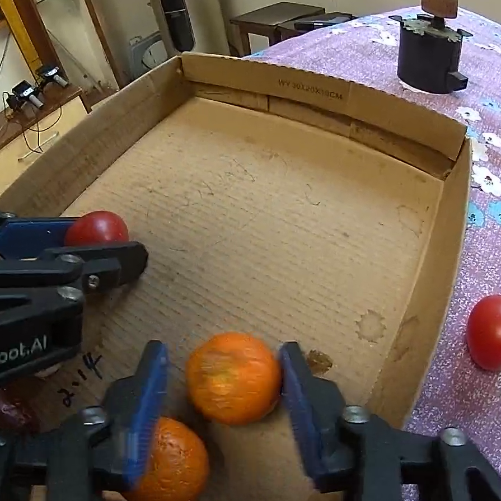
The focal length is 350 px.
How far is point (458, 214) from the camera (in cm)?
12.2
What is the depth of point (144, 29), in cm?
167.9
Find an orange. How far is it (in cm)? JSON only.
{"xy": [233, 378], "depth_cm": 10.2}
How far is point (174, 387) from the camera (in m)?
0.130
